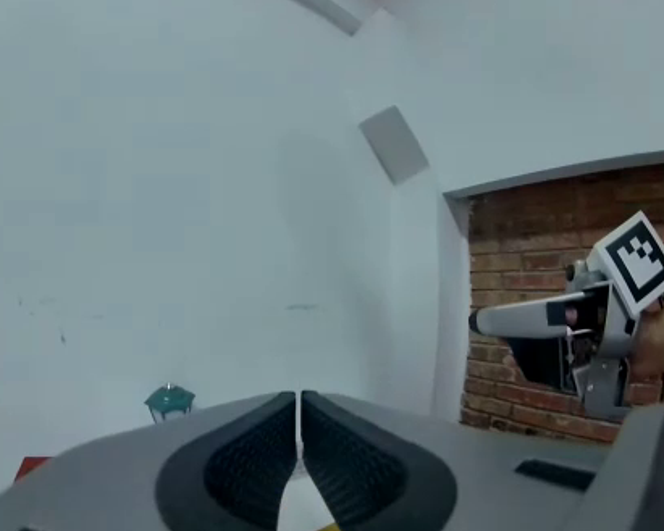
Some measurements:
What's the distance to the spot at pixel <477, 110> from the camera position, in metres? about 0.642 m
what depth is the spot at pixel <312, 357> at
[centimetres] about 56.9 cm
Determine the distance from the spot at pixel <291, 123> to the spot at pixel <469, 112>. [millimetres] about 550 mm
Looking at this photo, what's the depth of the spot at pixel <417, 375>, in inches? about 27.8 in
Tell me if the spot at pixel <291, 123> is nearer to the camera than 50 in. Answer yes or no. yes
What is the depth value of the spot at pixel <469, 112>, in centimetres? about 66.0 cm
